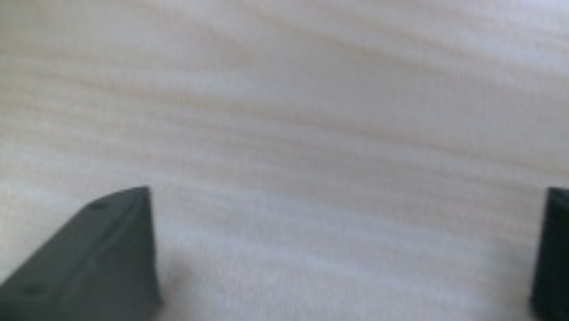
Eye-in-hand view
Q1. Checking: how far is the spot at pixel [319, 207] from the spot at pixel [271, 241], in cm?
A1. The distance is about 1.4cm.

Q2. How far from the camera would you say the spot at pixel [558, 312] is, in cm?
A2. I'd say 9.0cm.

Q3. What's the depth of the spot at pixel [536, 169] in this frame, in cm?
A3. It's 12.3cm away.

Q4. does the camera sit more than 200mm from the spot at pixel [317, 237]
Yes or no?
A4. No

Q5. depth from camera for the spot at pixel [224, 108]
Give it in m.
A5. It's about 0.133m away.

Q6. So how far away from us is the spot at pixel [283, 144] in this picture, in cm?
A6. 12.7cm, roughly.

